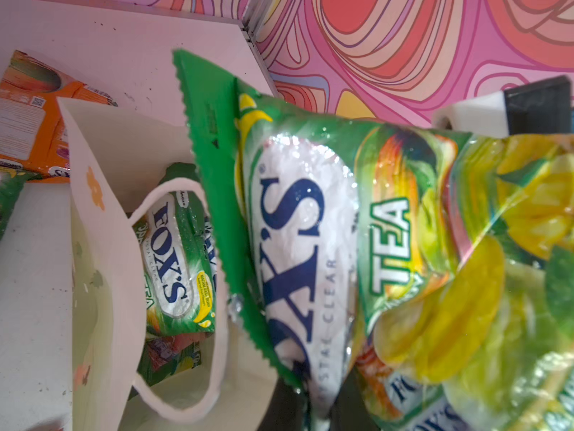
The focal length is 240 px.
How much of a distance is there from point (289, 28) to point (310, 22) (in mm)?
68

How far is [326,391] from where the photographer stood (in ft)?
0.20

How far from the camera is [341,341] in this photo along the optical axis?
0.06 meters

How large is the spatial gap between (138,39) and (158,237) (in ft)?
1.42

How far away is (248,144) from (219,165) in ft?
0.03

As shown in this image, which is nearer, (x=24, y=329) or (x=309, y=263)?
(x=309, y=263)

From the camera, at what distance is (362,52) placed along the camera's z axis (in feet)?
1.53

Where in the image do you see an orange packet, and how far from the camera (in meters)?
(26, 116), 0.320 meters

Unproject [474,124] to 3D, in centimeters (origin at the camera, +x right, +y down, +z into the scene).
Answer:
(8.4, -3.8, 9.9)

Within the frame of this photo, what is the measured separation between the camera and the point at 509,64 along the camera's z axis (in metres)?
0.32

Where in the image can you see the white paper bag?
(104, 261)

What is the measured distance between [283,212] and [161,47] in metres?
0.56

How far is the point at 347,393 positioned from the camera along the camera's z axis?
0.06 metres

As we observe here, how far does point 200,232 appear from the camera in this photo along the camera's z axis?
197mm

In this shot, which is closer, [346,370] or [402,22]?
[346,370]

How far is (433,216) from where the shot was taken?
0.210 feet

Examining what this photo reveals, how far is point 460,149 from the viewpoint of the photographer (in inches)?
2.72

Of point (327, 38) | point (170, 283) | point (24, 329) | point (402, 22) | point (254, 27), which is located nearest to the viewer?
point (170, 283)

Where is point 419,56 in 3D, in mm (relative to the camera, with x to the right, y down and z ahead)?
(233, -260, 397)
